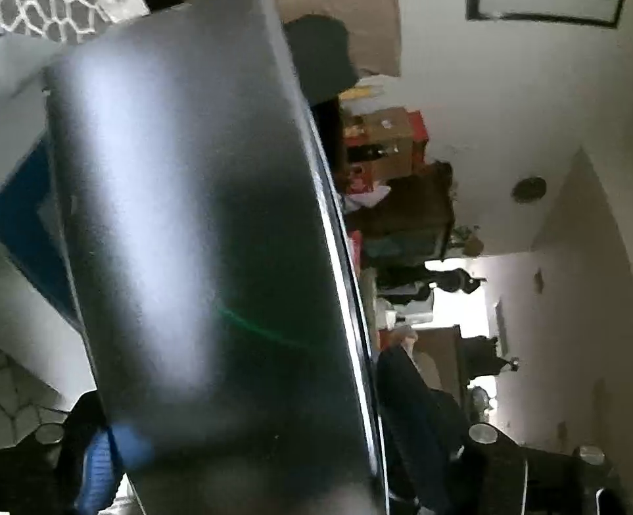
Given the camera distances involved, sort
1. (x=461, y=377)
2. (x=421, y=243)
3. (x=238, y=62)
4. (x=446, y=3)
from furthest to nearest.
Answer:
(x=421, y=243) → (x=461, y=377) → (x=446, y=3) → (x=238, y=62)

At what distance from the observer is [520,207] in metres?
3.138

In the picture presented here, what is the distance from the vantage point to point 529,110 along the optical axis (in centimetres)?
217.1

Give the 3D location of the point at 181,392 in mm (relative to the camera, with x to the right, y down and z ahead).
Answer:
(-29, 30, 82)

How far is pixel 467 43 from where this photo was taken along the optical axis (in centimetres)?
177.1

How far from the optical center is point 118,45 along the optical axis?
0.251ft

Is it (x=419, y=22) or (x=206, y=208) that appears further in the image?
(x=419, y=22)

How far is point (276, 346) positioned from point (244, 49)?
6.4 centimetres

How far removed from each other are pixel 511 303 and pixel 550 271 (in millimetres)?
936

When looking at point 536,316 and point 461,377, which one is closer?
point 461,377

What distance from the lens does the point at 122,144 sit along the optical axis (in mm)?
79

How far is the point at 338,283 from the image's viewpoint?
8.3cm

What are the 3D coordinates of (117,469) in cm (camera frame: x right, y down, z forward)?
(-4.8, 5.4, 8.2)

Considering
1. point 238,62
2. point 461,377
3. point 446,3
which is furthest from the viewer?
point 461,377

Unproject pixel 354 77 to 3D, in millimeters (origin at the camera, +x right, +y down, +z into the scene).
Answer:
(169, -721, 1528)

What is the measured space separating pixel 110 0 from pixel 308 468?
0.432m

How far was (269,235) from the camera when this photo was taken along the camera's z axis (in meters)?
0.082

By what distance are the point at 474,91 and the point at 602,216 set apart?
1354 mm

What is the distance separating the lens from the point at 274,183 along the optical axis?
8.2cm

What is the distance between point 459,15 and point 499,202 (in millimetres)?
1790

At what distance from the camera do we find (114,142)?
78mm

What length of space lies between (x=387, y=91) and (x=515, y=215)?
189.0 centimetres

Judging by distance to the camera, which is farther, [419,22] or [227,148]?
[419,22]
